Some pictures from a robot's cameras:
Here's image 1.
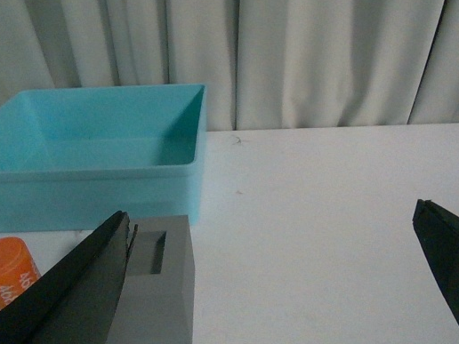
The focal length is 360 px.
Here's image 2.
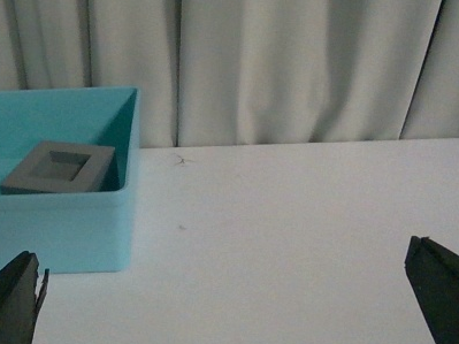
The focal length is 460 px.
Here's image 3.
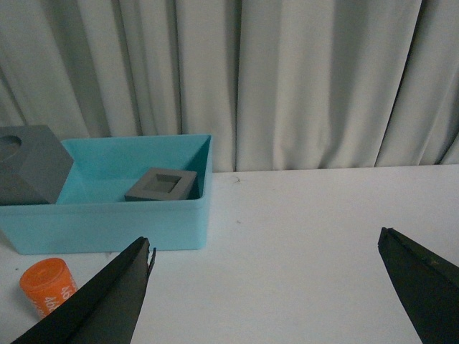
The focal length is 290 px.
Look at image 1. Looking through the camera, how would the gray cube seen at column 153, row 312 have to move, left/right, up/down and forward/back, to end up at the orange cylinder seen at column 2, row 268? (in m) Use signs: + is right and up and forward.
(-0.138, 0.025, 0.024)
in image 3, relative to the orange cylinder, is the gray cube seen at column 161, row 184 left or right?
right
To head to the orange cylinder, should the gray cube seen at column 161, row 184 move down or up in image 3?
down
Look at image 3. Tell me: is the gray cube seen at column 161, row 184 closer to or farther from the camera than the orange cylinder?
farther
